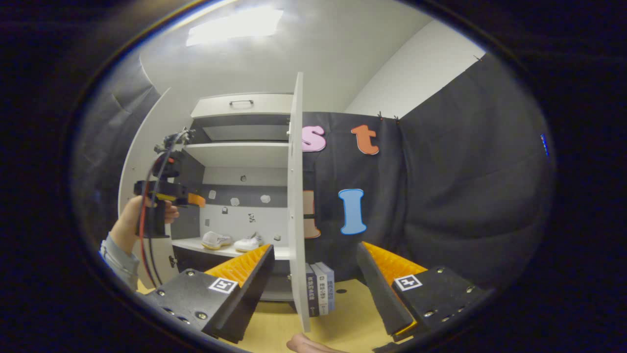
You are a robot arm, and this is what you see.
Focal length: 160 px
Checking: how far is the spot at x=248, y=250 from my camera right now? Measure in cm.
45.5 centimeters.

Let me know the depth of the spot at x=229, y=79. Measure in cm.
Close to 130.9 centimeters.

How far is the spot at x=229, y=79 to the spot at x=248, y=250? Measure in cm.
I get 203.4 centimeters.

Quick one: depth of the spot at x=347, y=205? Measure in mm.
Roughly 912 millimeters.

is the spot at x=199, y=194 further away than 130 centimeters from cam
No

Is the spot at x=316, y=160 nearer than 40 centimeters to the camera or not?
No

